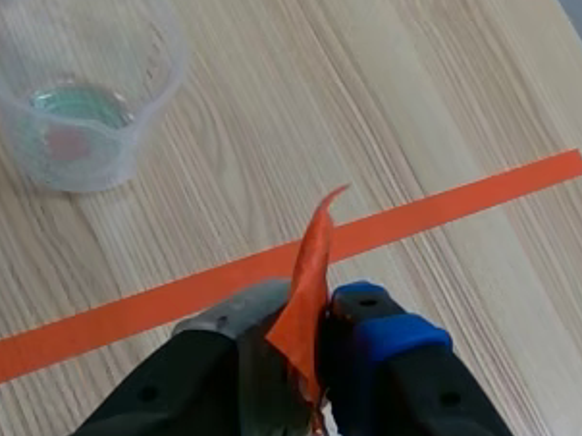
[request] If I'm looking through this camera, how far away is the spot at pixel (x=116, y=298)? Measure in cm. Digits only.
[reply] 40.4
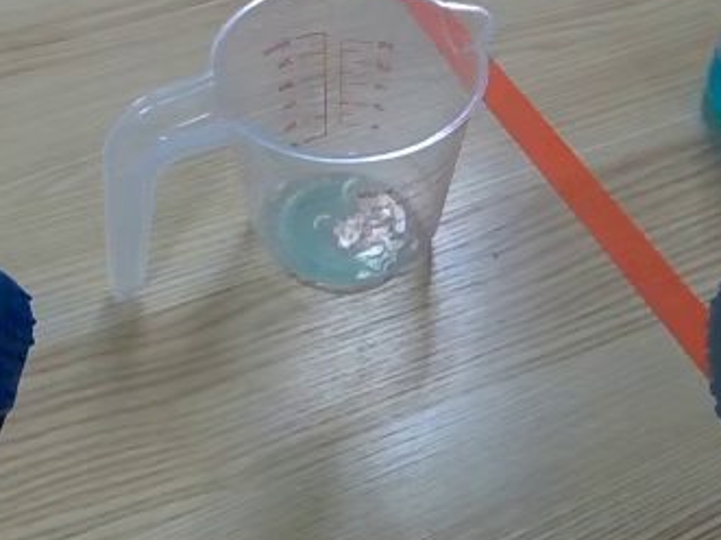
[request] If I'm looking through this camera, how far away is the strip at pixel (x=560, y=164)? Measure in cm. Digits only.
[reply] 39.1
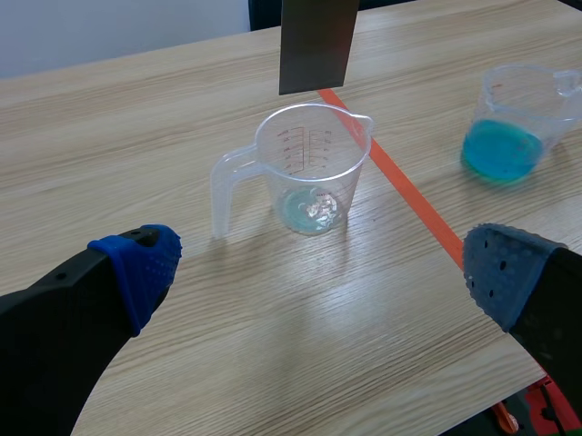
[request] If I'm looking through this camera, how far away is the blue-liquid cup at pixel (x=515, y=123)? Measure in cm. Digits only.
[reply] 33.6
